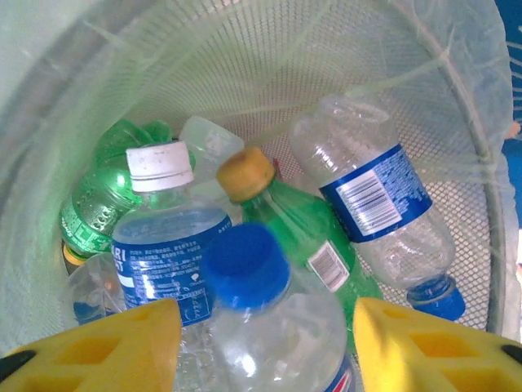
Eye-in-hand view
If the robot visits the blue cap seen at (245,269) first and then the blue-capped bottle seen at (345,144), which way does it travel between them, left or right? Right.
If the camera photo were rotated 180 degrees, which side of the blue cap seen at (245,269) would the blue-capped bottle seen at (345,144) appear on: left or right? Left.
Trimming the image from the top edge downward, which of the blue-capped bottle seen at (345,144) or the blue cap seen at (245,269) stays visible longer? The blue cap.
